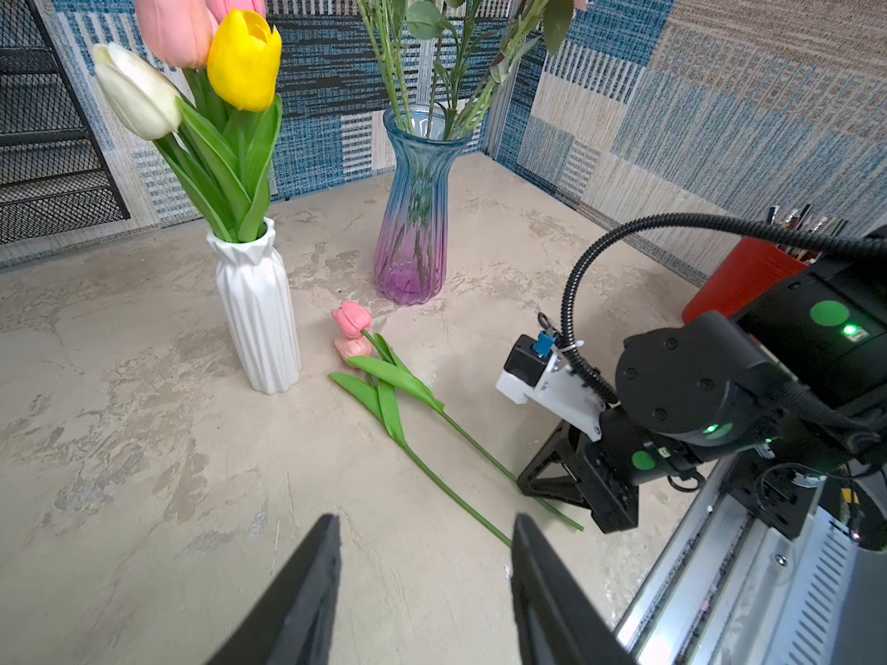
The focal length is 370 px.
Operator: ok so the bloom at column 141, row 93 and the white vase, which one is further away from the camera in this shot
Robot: white vase
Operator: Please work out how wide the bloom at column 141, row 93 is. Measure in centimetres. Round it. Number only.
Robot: 3
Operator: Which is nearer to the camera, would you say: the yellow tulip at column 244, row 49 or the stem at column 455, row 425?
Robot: yellow tulip
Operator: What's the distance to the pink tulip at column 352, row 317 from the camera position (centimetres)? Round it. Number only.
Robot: 42
